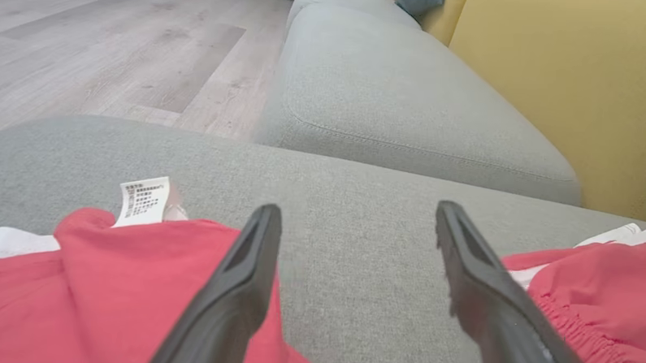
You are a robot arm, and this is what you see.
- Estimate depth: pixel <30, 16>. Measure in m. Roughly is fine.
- It's about 1.63m away.
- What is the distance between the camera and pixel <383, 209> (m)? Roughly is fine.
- Somewhere near 0.35m.
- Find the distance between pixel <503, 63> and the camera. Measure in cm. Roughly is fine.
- About 108cm.
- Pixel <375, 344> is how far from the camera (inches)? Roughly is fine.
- Close to 9in.
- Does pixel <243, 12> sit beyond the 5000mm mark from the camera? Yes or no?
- no
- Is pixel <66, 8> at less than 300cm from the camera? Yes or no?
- yes
